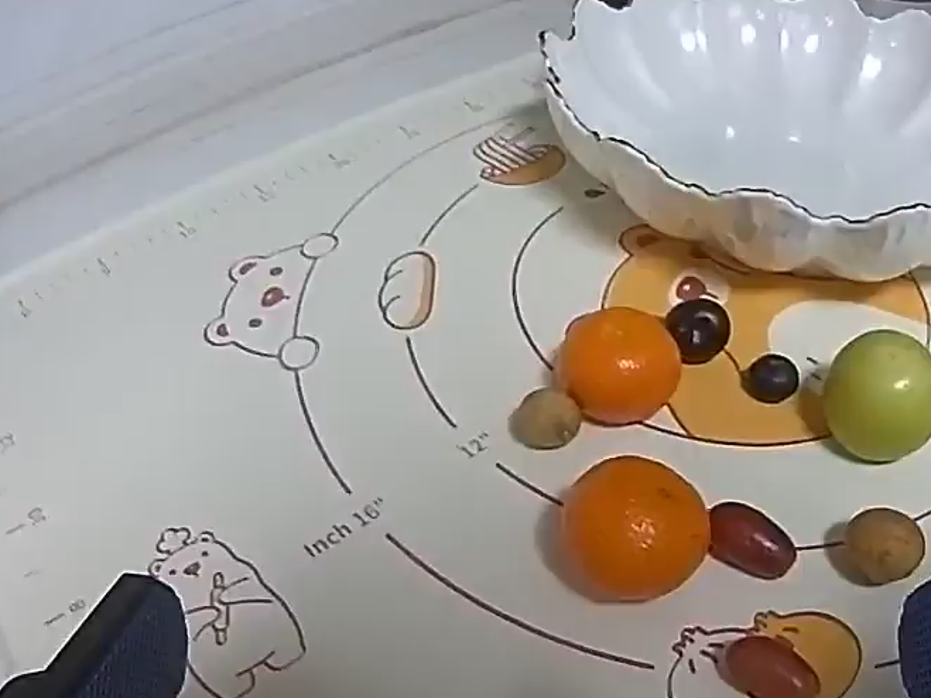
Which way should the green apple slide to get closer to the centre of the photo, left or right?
left
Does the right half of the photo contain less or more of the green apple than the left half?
more
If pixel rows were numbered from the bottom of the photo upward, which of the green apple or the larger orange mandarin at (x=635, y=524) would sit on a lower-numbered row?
the larger orange mandarin
